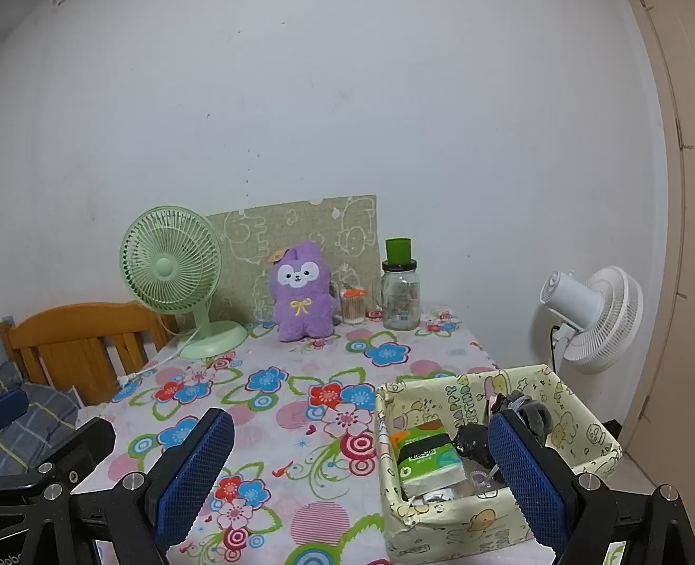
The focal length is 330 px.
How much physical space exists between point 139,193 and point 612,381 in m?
1.693

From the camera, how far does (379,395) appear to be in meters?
0.292

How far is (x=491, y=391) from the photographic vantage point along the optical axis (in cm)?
30.6

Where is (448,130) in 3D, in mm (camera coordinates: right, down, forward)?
(237, -375, 706)

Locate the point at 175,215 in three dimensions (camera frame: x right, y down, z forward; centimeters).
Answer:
(-31.5, -13.0, 53.3)

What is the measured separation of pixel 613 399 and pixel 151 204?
172.6 centimetres

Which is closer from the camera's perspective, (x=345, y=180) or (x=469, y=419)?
(x=469, y=419)

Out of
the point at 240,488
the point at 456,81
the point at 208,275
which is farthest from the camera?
the point at 456,81

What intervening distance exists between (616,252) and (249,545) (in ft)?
3.782

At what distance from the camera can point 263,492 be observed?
29.0cm

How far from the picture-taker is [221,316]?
80.9 cm

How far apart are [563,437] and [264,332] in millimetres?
644

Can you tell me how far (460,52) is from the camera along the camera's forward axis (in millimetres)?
648

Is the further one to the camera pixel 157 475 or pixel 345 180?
pixel 345 180

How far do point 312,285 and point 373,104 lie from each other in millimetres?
449

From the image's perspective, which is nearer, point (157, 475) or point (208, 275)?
point (157, 475)

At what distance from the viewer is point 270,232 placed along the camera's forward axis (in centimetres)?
76.3

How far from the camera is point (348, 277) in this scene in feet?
2.608

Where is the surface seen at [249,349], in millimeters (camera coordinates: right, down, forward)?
(-207, 136, 654)

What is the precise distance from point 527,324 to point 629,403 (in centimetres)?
79.1

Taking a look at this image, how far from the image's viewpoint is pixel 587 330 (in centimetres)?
63.3

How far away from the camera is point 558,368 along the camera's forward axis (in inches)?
27.45

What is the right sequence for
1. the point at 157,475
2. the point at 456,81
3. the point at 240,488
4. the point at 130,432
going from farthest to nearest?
the point at 456,81 > the point at 130,432 > the point at 240,488 > the point at 157,475
